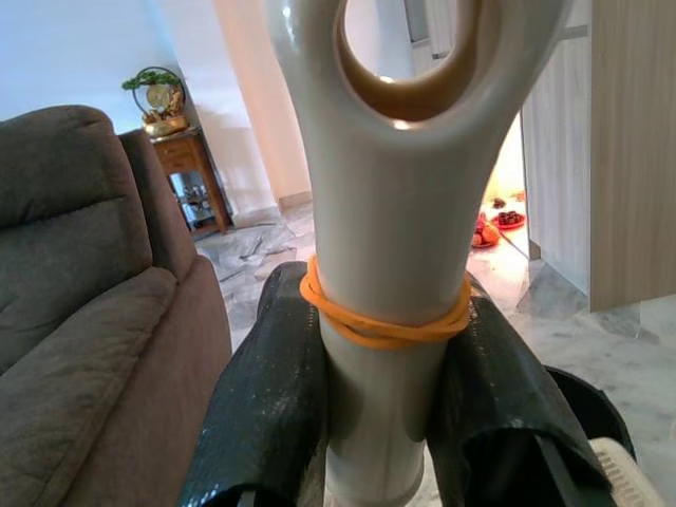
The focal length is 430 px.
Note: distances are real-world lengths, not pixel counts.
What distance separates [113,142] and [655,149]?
1313mm

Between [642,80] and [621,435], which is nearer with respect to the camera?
[621,435]

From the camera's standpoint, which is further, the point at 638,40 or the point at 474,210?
the point at 638,40

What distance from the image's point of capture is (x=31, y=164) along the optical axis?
89.0 centimetres

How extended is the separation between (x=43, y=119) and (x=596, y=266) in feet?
4.651

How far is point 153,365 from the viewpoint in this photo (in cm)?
84.4

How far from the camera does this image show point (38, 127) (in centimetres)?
89.2

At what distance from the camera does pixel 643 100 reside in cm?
103.9

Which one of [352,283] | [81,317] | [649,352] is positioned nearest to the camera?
[352,283]

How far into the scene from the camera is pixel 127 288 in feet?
2.969

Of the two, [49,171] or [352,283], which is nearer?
[352,283]

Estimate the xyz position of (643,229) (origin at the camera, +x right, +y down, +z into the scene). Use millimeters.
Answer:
(832, -58, 1175)

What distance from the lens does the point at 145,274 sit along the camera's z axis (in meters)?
0.956

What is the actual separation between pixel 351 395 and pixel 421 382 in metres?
0.012

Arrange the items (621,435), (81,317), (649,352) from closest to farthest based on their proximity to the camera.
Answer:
(621,435) < (81,317) < (649,352)

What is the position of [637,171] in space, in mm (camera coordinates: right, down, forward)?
(768, -205, 1108)

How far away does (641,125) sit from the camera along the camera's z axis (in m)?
1.061

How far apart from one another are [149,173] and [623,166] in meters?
1.194

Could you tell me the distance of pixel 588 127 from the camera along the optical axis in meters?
1.075

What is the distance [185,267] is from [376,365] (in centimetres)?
109.2

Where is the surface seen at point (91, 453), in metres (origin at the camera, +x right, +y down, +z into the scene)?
(-0.353, 0.287, 0.606)

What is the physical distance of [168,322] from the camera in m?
0.910

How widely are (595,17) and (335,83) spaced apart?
1187 mm
